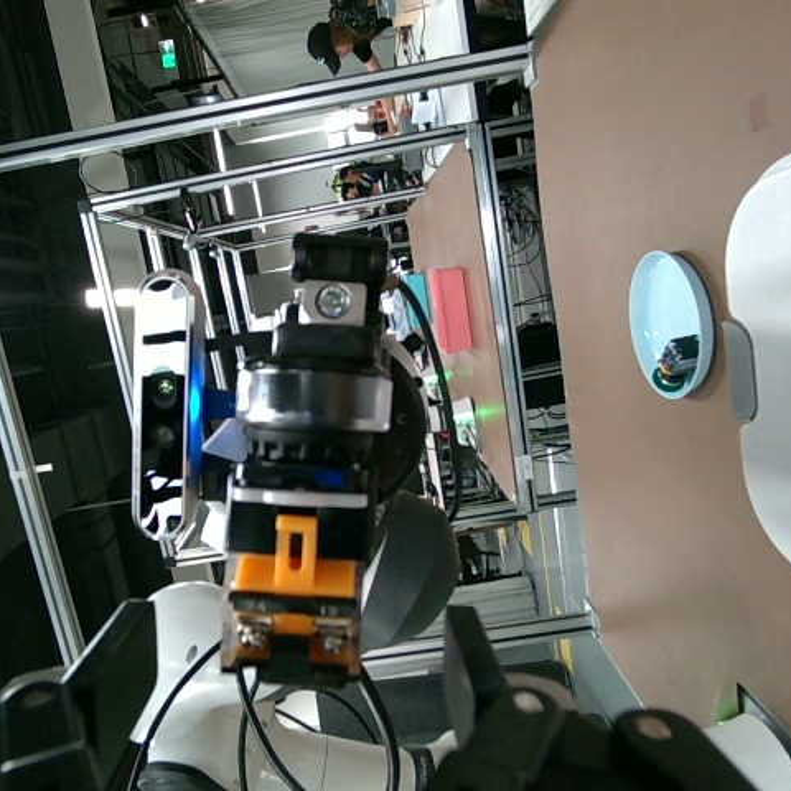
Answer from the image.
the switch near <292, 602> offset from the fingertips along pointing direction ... 3.0 cm.
